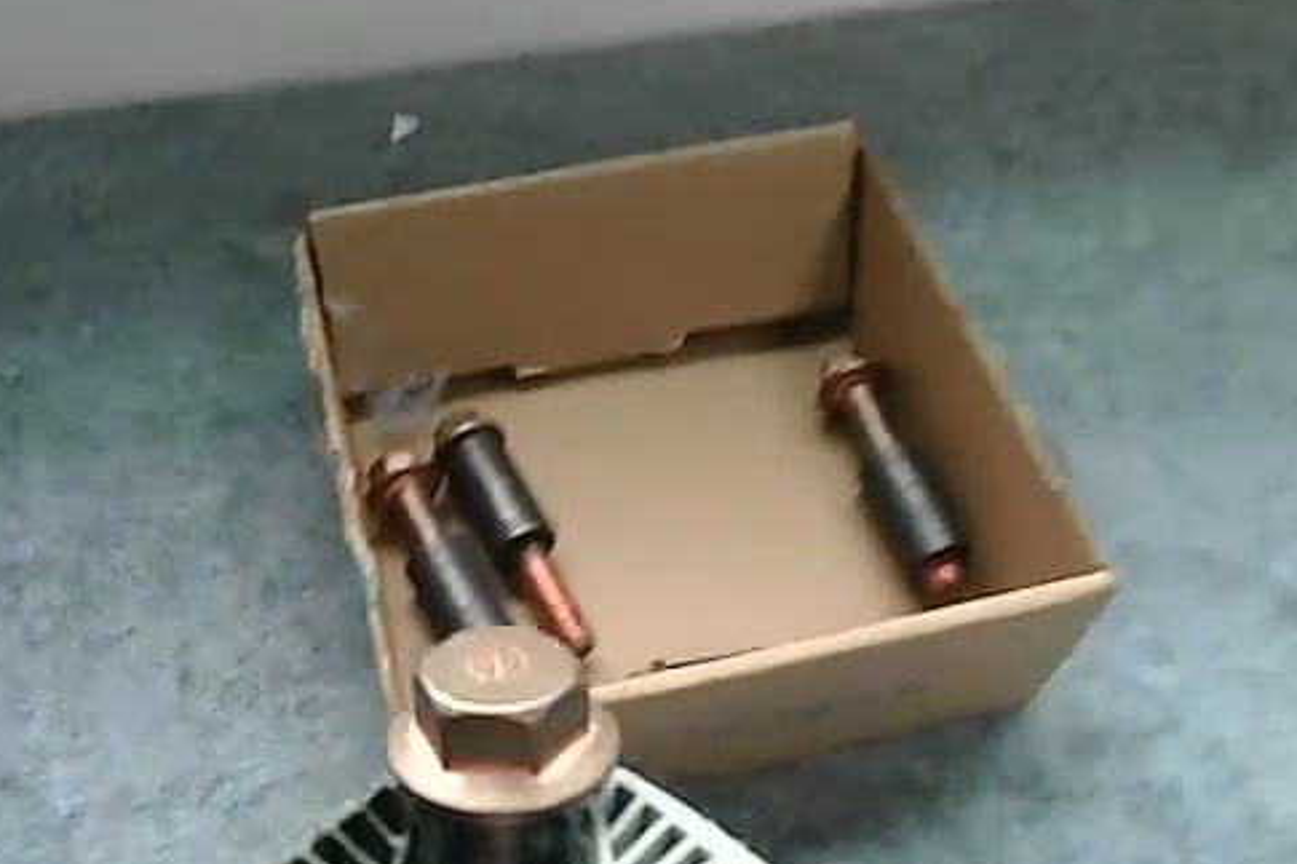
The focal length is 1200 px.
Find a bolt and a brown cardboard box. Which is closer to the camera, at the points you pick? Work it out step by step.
Bolt: pixel (488, 485), depth ≈ 30.5 cm
Brown cardboard box: pixel (640, 311), depth ≈ 33.8 cm
Compare the depths: 30.5 < 33.8
Closer: bolt
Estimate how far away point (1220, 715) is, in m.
0.29
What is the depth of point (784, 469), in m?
0.33
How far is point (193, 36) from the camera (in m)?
0.40
